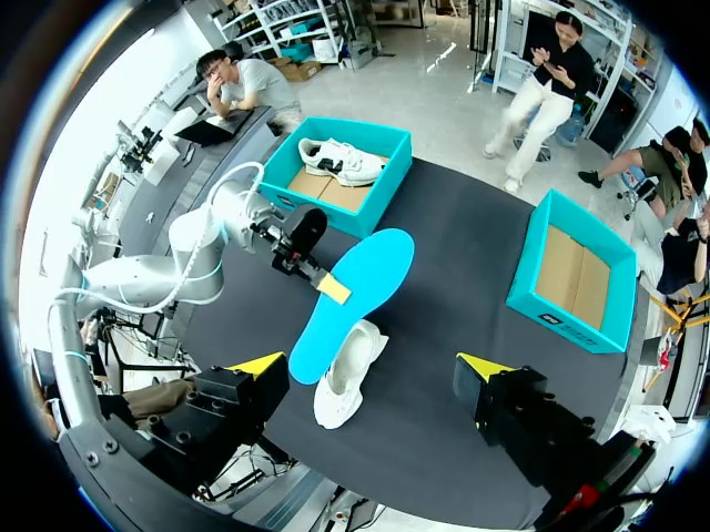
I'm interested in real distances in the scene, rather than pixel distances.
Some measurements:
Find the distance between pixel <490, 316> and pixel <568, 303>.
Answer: 257 mm.
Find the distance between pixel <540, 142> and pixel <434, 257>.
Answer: 1295 mm.
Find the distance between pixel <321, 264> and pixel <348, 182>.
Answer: 258 mm.
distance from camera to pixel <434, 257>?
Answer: 580 mm.
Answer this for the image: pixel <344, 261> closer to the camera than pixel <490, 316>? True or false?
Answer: True.
